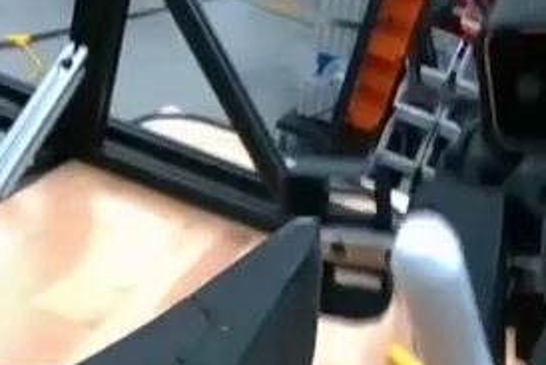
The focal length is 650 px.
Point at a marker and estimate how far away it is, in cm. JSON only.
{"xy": [429, 266], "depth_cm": 10.6}
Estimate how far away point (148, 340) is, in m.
0.064
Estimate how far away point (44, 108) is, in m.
0.528
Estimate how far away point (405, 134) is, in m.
2.329
